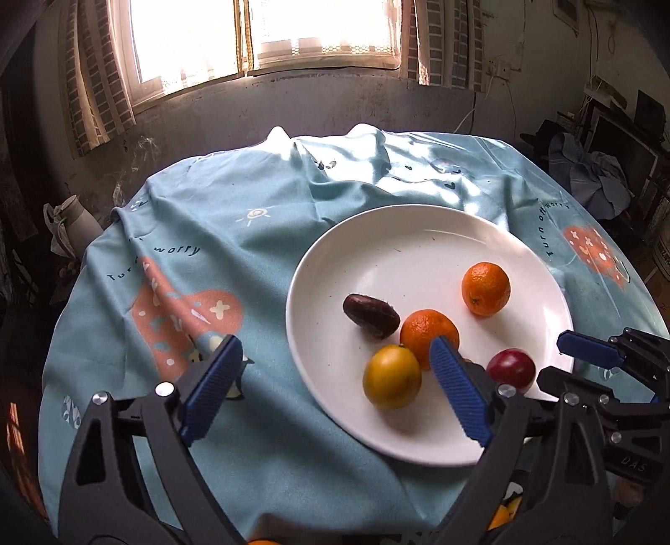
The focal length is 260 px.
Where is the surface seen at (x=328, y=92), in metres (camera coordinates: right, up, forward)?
(-0.025, 0.625, 0.779)

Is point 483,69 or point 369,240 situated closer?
point 369,240

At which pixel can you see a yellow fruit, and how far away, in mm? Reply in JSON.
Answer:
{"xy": [392, 376], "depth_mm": 140}

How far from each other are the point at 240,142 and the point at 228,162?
1.702ft

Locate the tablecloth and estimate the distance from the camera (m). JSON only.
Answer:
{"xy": [189, 260], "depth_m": 0.237}

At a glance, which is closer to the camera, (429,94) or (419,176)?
(419,176)

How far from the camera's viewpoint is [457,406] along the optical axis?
77mm

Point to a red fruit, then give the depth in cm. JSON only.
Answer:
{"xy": [512, 368], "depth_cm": 13.2}

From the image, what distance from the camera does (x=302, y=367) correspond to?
15.1 cm

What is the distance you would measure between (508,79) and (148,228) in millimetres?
1386

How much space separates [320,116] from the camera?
84.2 centimetres

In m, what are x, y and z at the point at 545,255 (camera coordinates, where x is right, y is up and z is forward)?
(0.272, 0.013, 0.250)

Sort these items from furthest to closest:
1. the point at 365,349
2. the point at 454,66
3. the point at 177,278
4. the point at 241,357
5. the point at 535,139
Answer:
1. the point at 535,139
2. the point at 454,66
3. the point at 177,278
4. the point at 365,349
5. the point at 241,357

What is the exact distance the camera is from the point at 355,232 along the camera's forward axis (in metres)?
0.255

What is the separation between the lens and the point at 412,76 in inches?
26.38

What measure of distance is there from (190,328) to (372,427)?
139mm

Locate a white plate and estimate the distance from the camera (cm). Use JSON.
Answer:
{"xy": [419, 235], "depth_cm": 26.8}

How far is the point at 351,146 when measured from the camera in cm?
43.2

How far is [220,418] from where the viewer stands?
147 mm

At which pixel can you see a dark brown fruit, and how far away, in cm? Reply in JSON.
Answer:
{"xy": [371, 315], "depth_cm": 17.4}

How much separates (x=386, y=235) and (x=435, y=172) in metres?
0.202

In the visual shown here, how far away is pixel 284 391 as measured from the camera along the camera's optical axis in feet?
0.442
